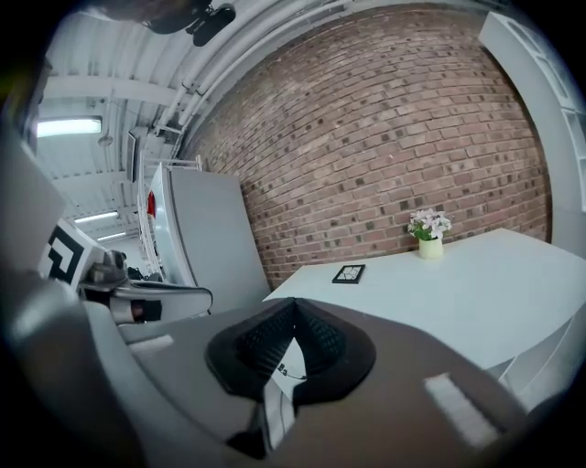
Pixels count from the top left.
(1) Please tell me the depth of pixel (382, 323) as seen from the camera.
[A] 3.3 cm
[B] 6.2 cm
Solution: B
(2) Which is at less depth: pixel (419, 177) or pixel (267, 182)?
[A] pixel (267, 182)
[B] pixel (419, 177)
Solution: B
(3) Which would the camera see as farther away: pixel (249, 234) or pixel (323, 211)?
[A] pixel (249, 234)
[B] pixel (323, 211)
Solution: A
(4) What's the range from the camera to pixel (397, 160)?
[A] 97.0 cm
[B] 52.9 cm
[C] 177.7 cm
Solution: B
